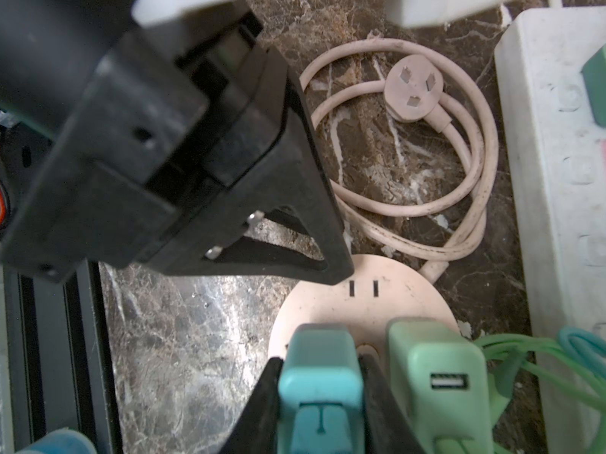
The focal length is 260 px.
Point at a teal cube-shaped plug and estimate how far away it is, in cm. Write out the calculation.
Location: (320, 377)
Edge pixels: (278, 388), (363, 388)
Apparent size = 363 − 278 = 85 px
True size ≈ 2.5 cm
Distance = focal length × true size / apparent size = 260 × 2.5 / 85 = 7.6 cm
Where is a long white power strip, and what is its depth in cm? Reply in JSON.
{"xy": [548, 157], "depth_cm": 14.4}
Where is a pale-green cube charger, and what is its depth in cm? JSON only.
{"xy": [434, 377], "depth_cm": 8.5}
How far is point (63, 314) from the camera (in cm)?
16.6
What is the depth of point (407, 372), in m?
0.089
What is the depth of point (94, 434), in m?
0.153
